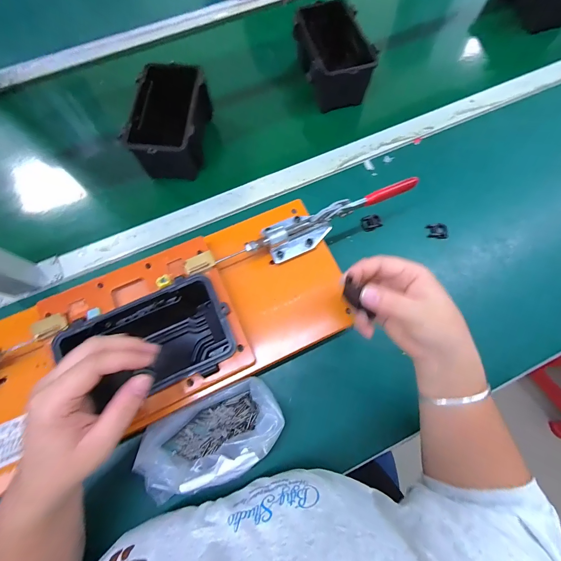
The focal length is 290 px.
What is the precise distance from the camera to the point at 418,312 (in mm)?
251

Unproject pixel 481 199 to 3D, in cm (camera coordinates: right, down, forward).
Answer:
(34.2, -13.8, 49.7)

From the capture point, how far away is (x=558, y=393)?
3.465ft

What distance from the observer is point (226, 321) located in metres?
0.310

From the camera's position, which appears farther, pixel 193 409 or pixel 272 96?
pixel 272 96

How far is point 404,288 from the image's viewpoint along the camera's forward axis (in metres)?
0.270

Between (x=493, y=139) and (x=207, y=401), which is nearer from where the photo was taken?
(x=207, y=401)

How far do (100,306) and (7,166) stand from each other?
542 millimetres

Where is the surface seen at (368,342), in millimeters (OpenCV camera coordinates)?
(124, 87, 412)

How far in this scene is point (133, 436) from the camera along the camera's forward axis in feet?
1.188

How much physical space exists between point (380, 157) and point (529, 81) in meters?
0.361

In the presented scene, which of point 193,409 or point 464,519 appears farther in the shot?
point 193,409

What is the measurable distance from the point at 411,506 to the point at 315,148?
63.5 cm

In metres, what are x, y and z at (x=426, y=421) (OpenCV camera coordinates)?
(0.160, 0.155, 0.320)

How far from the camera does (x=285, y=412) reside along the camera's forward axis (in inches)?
15.31

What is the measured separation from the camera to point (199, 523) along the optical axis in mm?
271

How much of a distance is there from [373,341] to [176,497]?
31.5 centimetres

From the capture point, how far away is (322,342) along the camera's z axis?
41.2 centimetres

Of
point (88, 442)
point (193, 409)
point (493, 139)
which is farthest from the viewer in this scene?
point (493, 139)

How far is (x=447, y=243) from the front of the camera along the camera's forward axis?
1.525 feet

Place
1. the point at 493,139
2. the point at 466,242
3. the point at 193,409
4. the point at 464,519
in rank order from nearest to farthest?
the point at 464,519 < the point at 193,409 < the point at 466,242 < the point at 493,139

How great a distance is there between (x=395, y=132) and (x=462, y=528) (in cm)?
56.1

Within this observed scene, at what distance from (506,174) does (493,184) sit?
0.110ft
